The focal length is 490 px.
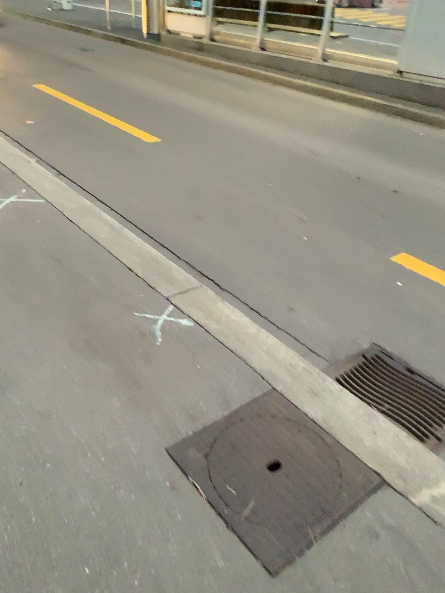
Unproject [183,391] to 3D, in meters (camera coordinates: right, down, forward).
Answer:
(-0.15, 0.39, 1.90)

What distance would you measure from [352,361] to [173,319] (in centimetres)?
86

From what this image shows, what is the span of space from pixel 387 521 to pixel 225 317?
1.16 meters

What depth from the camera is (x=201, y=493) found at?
5.03ft

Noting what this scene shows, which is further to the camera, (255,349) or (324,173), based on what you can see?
(324,173)

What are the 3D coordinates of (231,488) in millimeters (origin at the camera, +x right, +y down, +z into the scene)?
(32, 632, 1561)

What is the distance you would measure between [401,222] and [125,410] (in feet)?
8.82

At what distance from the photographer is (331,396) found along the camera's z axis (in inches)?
77.5

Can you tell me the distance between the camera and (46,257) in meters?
2.71

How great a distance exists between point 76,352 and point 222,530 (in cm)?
96

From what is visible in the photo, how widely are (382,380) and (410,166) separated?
320cm

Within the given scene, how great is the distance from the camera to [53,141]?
15.6 feet

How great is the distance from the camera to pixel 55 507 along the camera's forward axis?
144 centimetres

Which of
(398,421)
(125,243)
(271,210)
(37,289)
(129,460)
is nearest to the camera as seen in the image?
(129,460)

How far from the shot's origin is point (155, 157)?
4.61m

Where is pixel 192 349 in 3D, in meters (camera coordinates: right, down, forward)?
(-0.13, 0.26, 2.14)

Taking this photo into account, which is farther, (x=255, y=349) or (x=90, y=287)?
(x=90, y=287)

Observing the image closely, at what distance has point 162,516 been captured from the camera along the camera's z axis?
1.45 m

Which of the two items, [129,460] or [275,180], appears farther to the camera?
[275,180]

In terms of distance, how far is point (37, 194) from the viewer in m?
3.50

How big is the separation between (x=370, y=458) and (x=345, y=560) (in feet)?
1.37

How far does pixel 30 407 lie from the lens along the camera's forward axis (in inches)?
69.3

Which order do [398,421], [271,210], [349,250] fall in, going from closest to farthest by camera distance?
[398,421] → [349,250] → [271,210]
